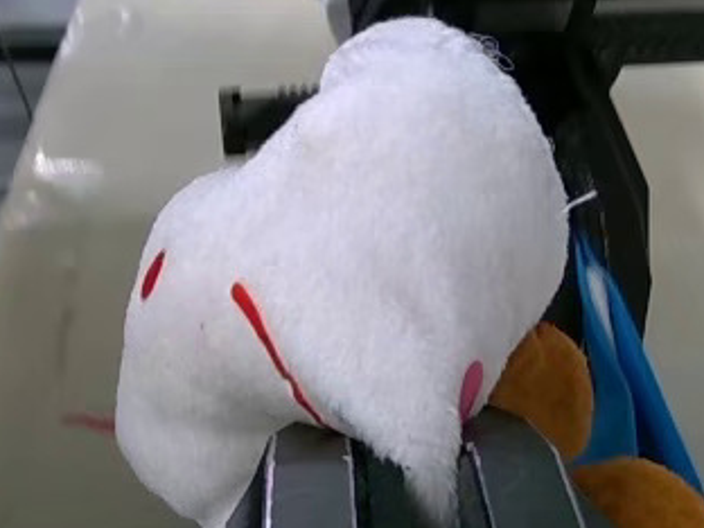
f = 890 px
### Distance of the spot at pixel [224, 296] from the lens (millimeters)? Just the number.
90

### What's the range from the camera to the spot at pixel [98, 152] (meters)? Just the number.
0.303

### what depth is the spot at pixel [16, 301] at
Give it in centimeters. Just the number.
25.4

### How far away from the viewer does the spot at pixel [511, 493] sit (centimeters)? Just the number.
7.0

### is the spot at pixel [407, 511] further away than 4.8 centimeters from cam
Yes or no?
Yes

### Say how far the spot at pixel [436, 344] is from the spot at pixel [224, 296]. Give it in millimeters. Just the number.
23

